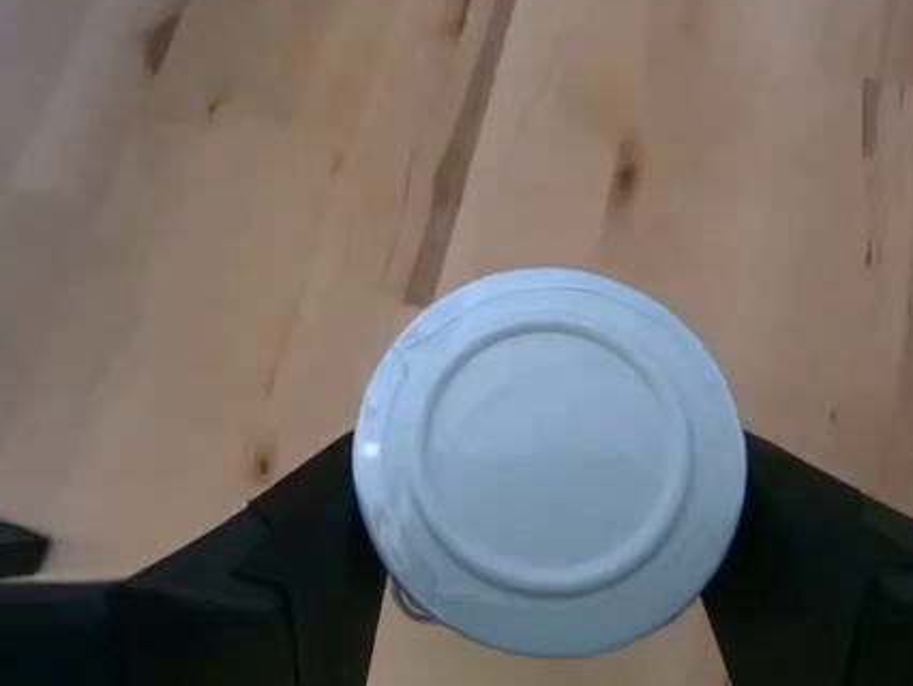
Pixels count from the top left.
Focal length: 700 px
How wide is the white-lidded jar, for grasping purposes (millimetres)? 44
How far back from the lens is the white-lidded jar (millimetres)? 77
